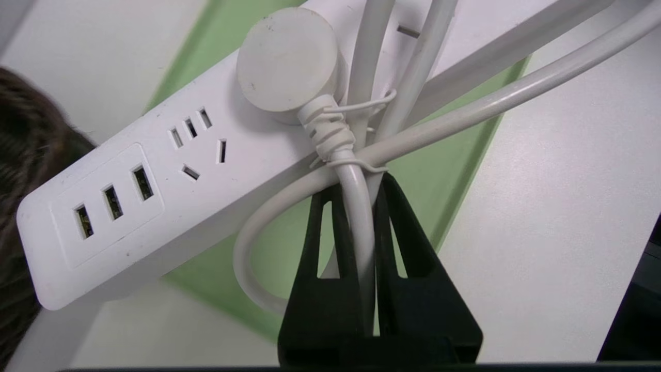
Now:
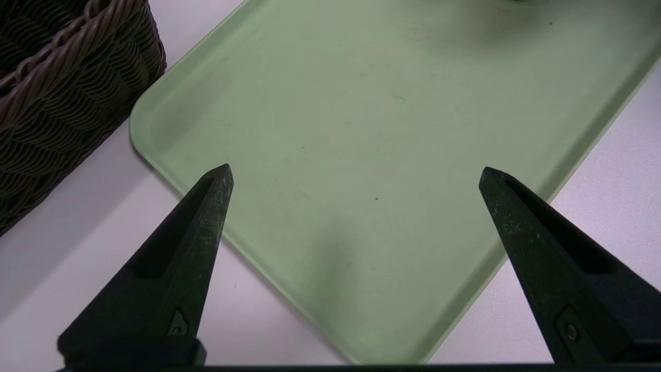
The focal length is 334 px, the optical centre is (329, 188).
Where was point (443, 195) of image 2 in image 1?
hidden
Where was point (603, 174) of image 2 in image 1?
[506, 169]
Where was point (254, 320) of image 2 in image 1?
[250, 357]
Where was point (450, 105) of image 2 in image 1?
hidden
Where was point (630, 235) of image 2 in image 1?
[534, 216]
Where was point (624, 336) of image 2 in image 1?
on the gripper
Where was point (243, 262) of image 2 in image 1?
[229, 314]
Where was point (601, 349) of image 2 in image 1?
on the gripper
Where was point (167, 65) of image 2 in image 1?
hidden
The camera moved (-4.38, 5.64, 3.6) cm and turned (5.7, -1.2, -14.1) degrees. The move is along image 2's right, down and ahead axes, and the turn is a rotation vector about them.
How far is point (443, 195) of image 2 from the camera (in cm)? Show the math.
In image 1: hidden, so can't triangulate
Estimated depth ≈ 22.8 cm
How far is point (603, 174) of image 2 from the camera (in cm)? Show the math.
In image 1: (506, 169)
Lens distortion: small
Without the rotation = (506, 169) rotated by (-5.7, 1.2, 14.1) degrees = (511, 247)
Parallax in x = 511 − 603 = -92 px
Pixels from centre = 511 − 329 = 182 px
Depth = (focal length × move right − pixels from centre × move ahead) ÷ parallax = (334 × (-4.38) − 182 × 3.6) ÷ (-92) = (-1462.92 − 655.2) ÷ (-92) = -2118.12 ÷ (-92) = 23.0 cm
